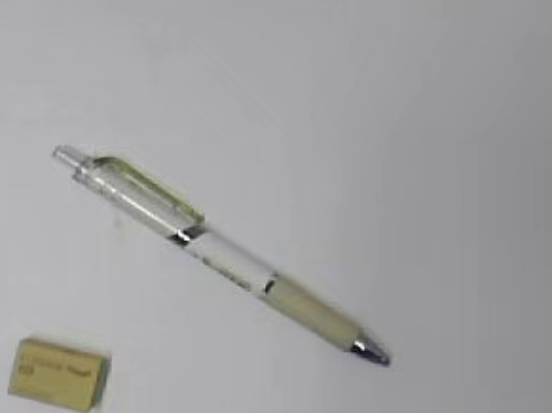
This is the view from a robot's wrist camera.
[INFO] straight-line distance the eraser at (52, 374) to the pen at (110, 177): 0.076m
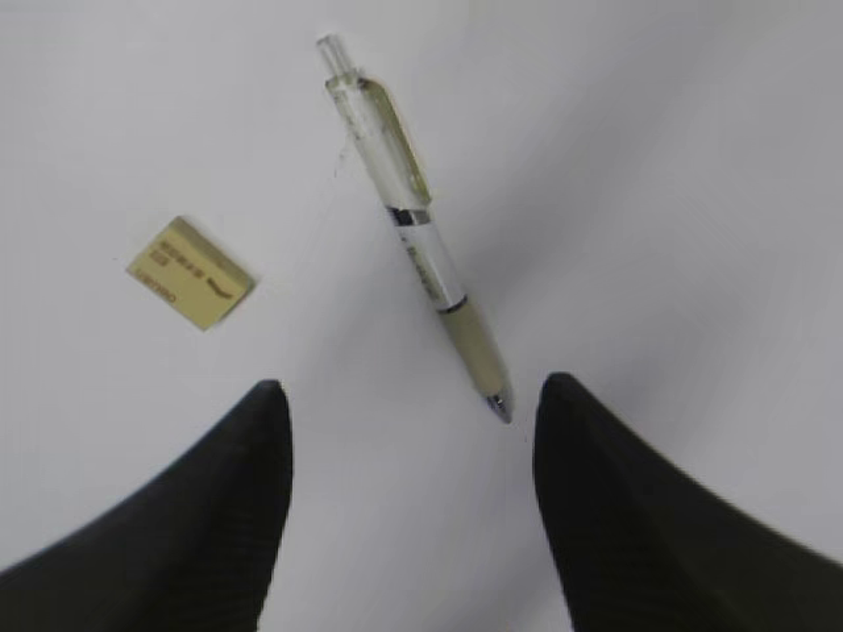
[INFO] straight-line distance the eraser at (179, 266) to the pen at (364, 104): 0.076m
